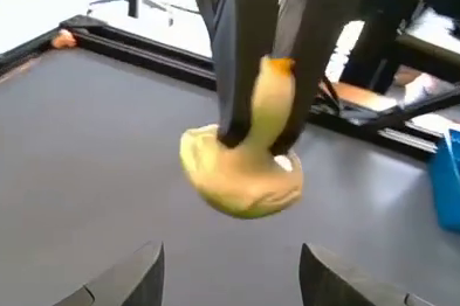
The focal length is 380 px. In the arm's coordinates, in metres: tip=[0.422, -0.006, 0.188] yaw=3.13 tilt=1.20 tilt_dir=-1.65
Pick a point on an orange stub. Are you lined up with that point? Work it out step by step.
Orange stub: pixel (281, 65)
Spot straight below the gripper: (228, 263)
Offset right in the picture ≈ 0.000 m
Offset up in the picture ≈ 0.010 m
Picture right, in the arm's axes = (cos(yaw), sin(yaw)) = (cos(3.13), sin(3.13)) = (-1.000, 0.012)
Picture up, in the arm's axes = (-sin(yaw), cos(yaw)) = (-0.012, -1.000)
Move = offset right × picture right + offset up × picture up = 0.000 × (-1.000, 0.012) + 0.010 × (-0.012, -1.000) = (0.000, -0.010) m
New position = tip + move = (0.422, -0.006) + (0.000, -0.010) = (0.422, -0.016) m
Length of the move = √(0.000² + (-0.010)²) = 0.010 m
Lined up (within 0.02 m)? 0.010 < 0.02, so yes
